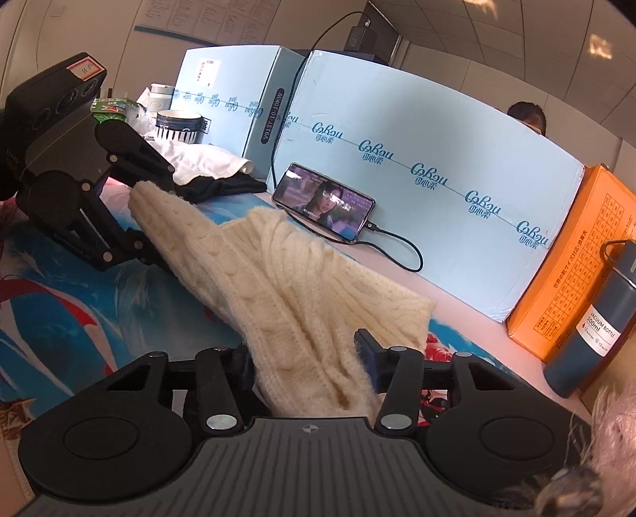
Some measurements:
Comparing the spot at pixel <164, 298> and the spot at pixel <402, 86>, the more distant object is the spot at pixel <402, 86>.
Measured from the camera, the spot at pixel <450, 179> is 37.1 cm away.
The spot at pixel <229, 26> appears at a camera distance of 181.0 cm.
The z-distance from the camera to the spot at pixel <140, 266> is 22.7 cm.
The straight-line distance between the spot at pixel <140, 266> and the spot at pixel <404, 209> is 35.2 cm.
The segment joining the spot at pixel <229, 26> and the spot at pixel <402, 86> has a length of 237.8 cm.
